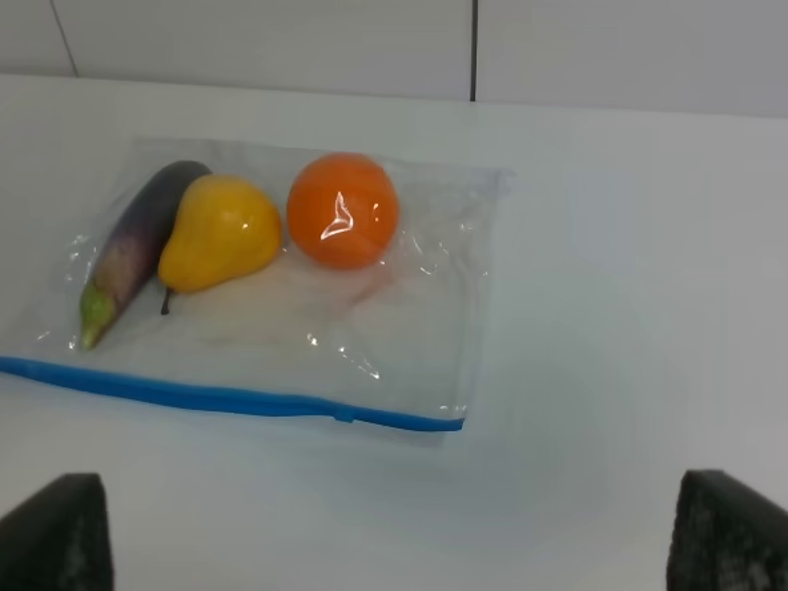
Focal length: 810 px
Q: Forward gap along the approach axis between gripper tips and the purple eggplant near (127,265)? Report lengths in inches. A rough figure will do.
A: 16 inches
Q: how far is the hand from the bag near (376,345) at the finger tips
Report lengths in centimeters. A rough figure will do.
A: 39 centimeters
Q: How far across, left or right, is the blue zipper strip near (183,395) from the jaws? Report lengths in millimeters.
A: 102 millimeters left
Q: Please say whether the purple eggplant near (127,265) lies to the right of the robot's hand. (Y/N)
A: N
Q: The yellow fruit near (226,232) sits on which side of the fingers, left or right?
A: left
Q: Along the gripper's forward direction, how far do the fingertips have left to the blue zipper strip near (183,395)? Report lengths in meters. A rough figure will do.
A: 0.34 meters
